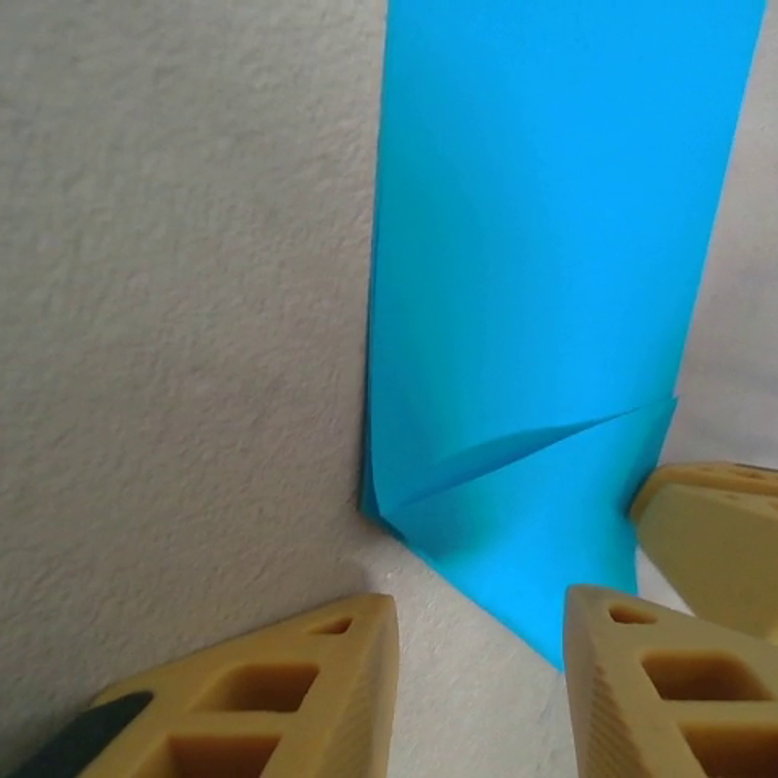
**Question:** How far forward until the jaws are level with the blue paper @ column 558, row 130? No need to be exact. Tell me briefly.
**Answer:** The axial distance from the jaws to the blue paper @ column 558, row 130 is 0.03 meters.

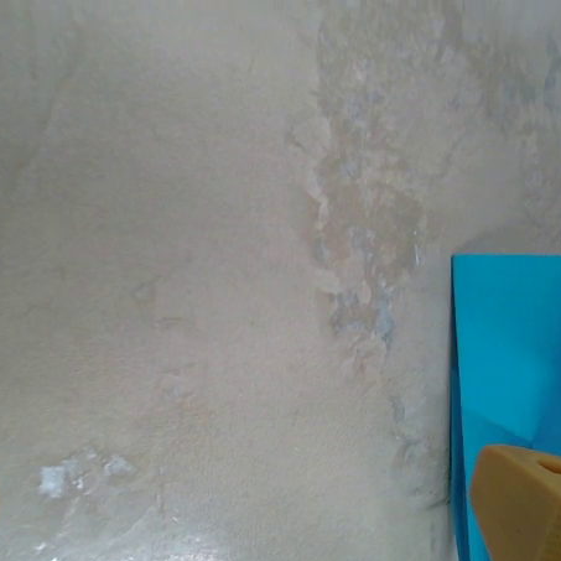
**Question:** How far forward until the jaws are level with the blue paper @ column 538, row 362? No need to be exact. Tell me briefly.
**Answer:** The axial distance from the jaws to the blue paper @ column 538, row 362 is 0.15 meters.

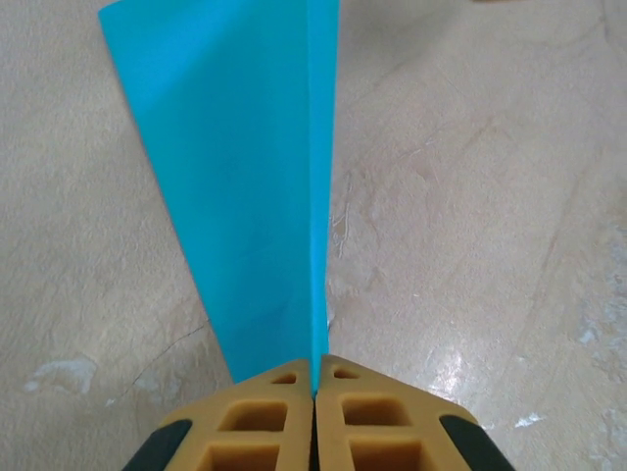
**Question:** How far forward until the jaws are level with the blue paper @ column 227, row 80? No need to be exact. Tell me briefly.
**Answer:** The axial distance from the jaws to the blue paper @ column 227, row 80 is 0.08 meters.

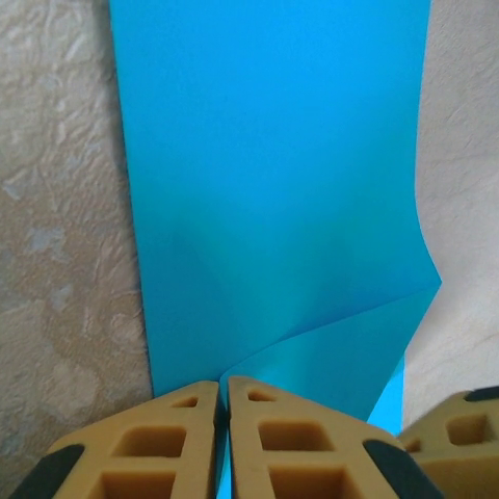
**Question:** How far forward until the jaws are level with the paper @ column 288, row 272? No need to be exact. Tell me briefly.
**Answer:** The axial distance from the jaws to the paper @ column 288, row 272 is 0.02 meters.

